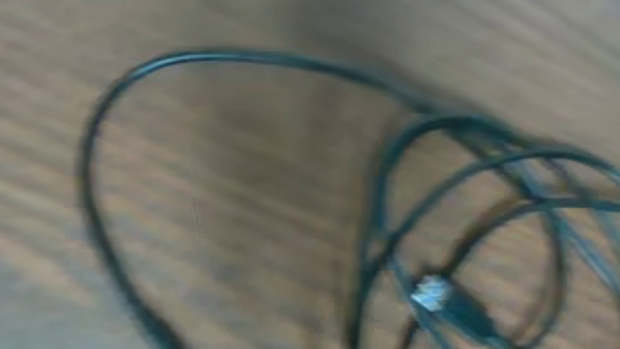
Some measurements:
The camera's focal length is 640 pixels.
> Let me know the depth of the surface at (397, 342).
27.6 cm
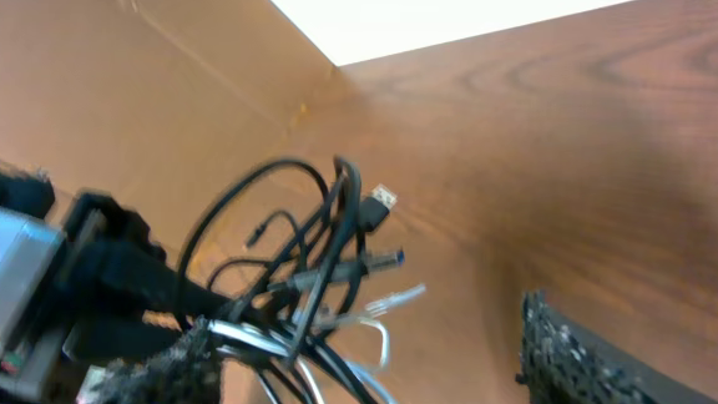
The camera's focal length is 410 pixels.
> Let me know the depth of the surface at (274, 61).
96.2 cm
